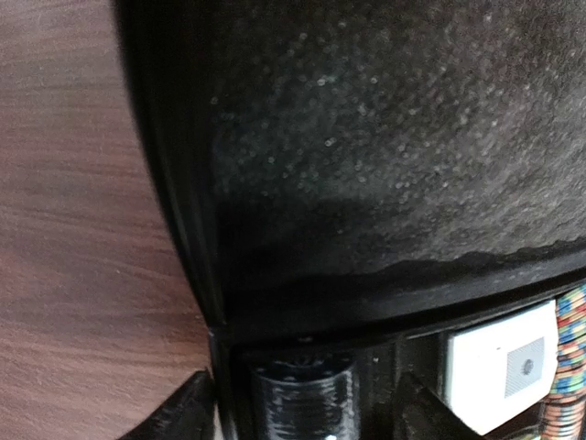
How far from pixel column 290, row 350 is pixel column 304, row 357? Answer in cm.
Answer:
0.5 cm
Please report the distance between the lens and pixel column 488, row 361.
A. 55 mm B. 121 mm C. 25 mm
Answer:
B
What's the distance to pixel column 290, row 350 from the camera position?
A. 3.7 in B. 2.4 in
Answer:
A
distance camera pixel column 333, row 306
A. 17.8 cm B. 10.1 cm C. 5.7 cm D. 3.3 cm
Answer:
B
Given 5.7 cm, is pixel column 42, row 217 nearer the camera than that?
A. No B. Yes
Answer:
A
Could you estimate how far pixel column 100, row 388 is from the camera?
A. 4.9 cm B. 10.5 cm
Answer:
B
